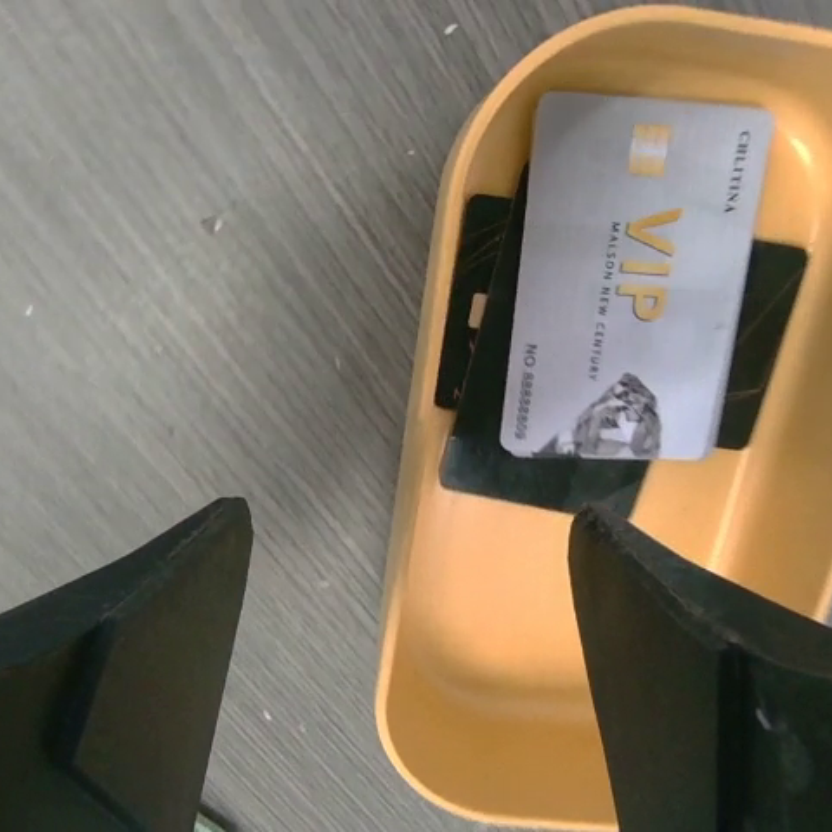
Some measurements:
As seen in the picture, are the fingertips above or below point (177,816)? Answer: In the picture, the fingertips are above point (177,816).
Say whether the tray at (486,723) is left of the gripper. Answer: No
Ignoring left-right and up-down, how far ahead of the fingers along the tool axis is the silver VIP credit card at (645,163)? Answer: 7.6 cm.
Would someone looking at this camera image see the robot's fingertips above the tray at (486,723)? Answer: Yes.
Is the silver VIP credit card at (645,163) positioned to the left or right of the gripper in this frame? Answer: The answer is right.
